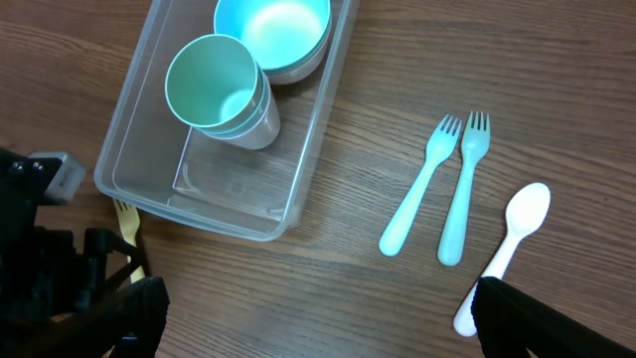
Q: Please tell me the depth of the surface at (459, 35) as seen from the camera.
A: approx. 0.351 meters
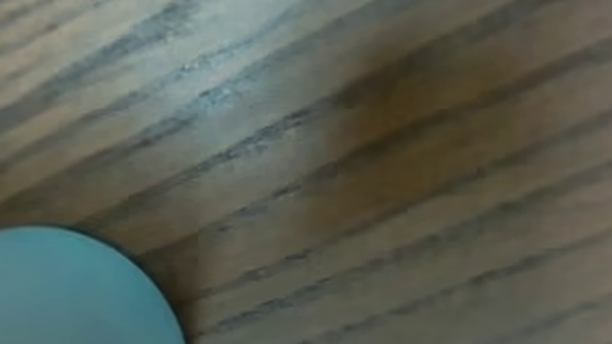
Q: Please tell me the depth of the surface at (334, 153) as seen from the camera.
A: approx. 0.133 meters
